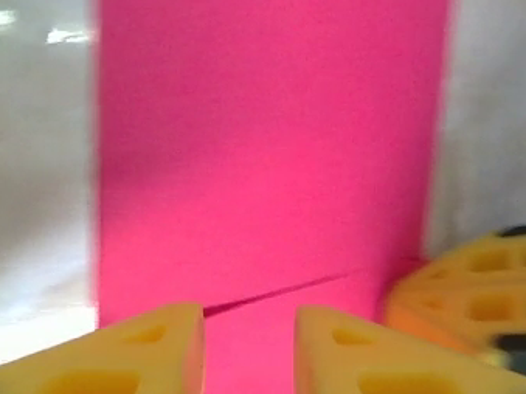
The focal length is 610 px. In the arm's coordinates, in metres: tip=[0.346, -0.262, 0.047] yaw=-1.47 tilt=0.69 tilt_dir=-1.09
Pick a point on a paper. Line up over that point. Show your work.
Paper: pixel (272, 44)
Going straight down, the gripper lands at: (148, 257)
Offset right in the picture ~ 0.029 m
Offset up in the picture ~ 0.039 m
Picture right, in the arm's axes = (cos(yaw), sin(yaw)) = (cos(-1.47), sin(-1.47)) = (0.101, -0.995)
Picture up, in the arm's axes = (-sin(yaw), cos(yaw)) = (0.995, 0.101)
Move = offset right * picture right + offset up * picture up = 0.029 * (0.101, -0.995) + 0.039 * (0.995, 0.101) = (0.042, -0.025) m
Goal = tip + move = (0.346, -0.262) + (0.042, -0.025) = (0.388, -0.287) m
Length of the move = sqrt(0.042**2 + (-0.025)**2) = 0.049 m
Lined up to begin with (within 0.02 m)? 0.049 >= 0.02, so no
